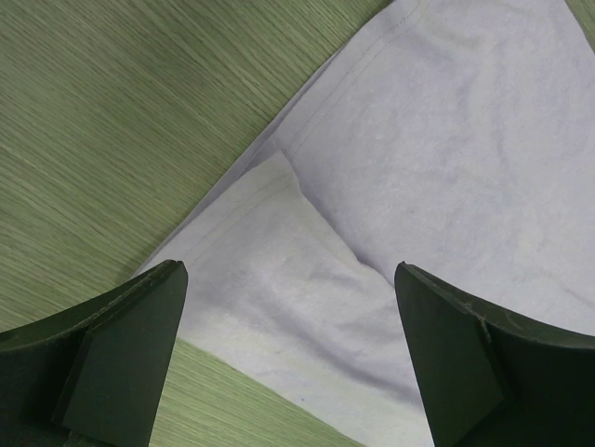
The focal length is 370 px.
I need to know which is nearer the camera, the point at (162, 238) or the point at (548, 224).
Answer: The point at (162, 238).
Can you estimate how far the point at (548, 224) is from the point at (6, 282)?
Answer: 38.3 centimetres.
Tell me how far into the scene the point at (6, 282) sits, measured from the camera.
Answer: 20.5 centimetres.
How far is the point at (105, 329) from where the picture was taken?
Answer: 8.5 centimetres.
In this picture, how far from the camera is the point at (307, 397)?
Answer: 26.5 centimetres.
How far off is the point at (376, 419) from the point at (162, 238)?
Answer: 21.4 centimetres.
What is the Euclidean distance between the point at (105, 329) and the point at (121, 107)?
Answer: 15.7 centimetres.
